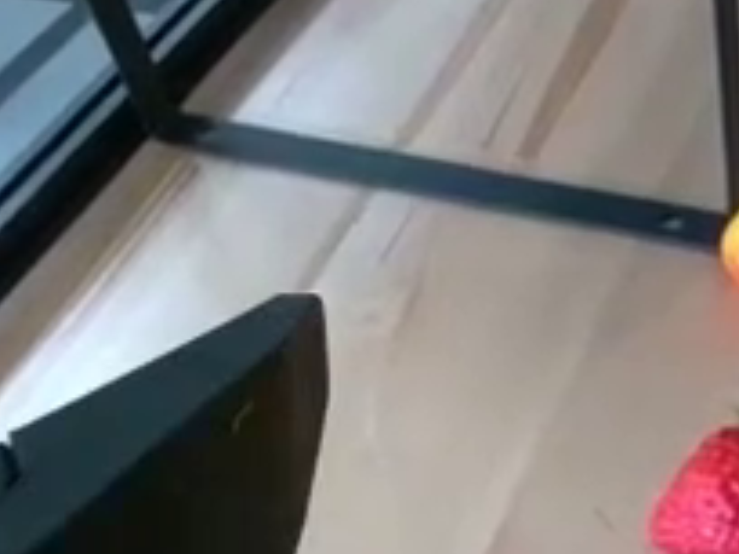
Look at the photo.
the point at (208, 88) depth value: 447 millimeters
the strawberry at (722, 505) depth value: 251 millimeters
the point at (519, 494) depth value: 295 millimeters
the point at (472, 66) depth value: 416 millimeters
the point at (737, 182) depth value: 311 millimeters
